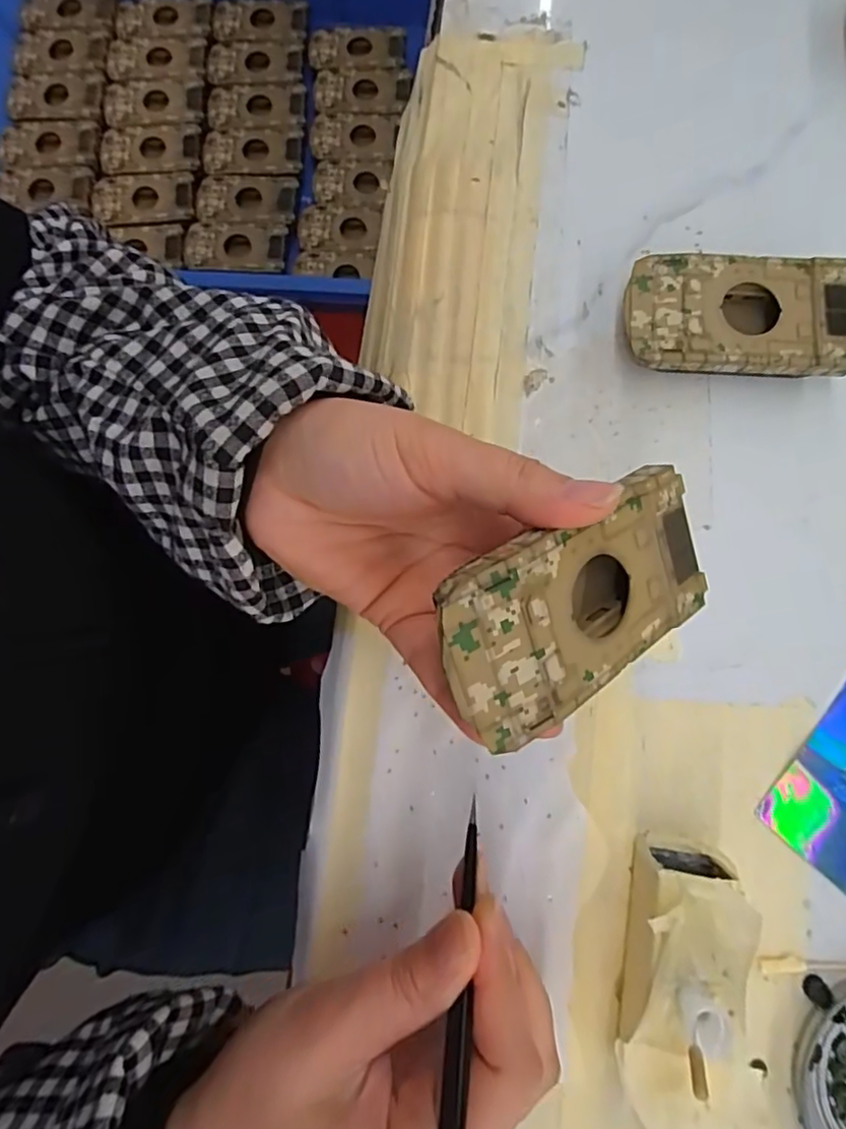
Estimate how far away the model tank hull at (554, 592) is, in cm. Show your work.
Opposite edges: (448, 684), (694, 548)
Physical size ≈ 8.4 cm
Size in the image = √((694 - 448)² + (684 - 548)²) = 281 px
Focal length ≈ 620 px
Distance from the camera = focal length · physical size / size in the image = 620 · 8.4 / 281 = 18.5 cm
